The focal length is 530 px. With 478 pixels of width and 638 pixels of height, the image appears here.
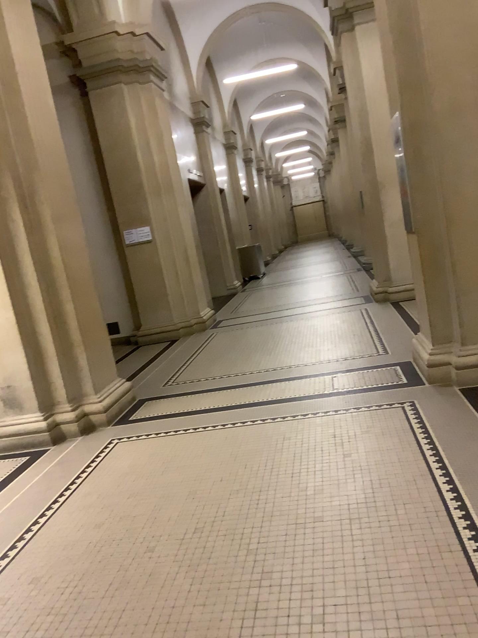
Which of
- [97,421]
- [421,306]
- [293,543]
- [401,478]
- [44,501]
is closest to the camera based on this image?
[293,543]

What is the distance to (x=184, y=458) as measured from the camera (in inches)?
142

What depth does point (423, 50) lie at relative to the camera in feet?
12.5

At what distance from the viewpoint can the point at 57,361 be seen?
4.60 m

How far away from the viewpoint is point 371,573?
2123 mm

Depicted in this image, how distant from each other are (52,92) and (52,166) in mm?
706

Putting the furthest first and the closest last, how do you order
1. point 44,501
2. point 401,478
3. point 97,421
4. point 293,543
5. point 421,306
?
point 97,421 > point 421,306 > point 44,501 > point 401,478 > point 293,543

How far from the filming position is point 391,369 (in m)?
4.59

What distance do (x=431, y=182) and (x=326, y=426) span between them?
76.5 inches

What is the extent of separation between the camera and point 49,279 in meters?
4.56

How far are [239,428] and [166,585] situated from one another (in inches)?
70.0

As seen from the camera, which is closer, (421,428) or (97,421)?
(421,428)

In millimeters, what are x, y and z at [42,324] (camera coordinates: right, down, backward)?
(-1665, 102, -4500)

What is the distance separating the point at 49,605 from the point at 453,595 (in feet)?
5.49

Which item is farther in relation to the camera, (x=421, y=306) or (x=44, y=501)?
(x=421, y=306)

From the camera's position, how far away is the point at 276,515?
2674mm

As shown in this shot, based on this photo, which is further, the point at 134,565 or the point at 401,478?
the point at 401,478

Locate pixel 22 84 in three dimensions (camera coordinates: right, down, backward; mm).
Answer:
(-1779, -1875, -4363)

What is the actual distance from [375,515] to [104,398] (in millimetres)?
2900

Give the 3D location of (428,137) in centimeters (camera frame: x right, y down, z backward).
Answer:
(138, -126, -382)

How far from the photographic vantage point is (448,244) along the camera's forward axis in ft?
12.8

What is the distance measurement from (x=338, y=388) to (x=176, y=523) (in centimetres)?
209

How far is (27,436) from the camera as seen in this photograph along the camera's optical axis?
4.51m
